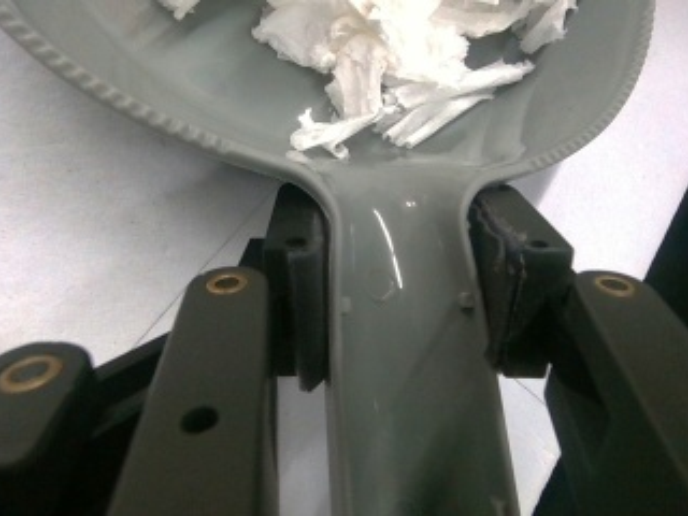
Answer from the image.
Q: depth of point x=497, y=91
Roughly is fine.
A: 5 inches
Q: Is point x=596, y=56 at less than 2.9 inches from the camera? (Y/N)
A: N
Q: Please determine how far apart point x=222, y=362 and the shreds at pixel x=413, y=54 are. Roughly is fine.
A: 4 inches
